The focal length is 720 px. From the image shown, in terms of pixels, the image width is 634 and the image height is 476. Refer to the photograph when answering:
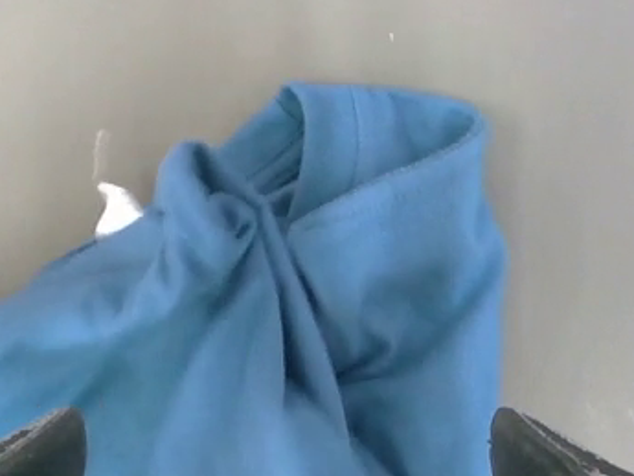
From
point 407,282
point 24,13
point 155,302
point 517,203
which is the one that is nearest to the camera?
point 155,302

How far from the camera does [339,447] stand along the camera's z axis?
0.220 metres

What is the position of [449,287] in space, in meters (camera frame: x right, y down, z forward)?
(0.045, 0.017, 0.247)

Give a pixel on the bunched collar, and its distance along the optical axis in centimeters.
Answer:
[351,155], 25.8 centimeters

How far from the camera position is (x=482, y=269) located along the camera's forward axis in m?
0.249

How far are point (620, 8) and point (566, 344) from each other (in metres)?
0.118

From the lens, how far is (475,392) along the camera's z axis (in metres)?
0.244

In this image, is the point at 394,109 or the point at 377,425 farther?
the point at 394,109

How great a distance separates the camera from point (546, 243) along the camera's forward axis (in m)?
0.258

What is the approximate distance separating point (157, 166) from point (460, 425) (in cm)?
15.3

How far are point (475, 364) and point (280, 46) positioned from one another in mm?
139

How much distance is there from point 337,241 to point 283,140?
0.059m

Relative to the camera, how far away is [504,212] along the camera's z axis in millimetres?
262

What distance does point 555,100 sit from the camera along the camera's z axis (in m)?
0.262

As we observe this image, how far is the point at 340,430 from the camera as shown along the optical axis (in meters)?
0.222

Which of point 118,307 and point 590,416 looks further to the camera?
point 590,416

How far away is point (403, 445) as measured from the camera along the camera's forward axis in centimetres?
24.3

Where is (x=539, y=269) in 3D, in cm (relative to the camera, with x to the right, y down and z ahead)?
(7.9, 1.1, 25.8)
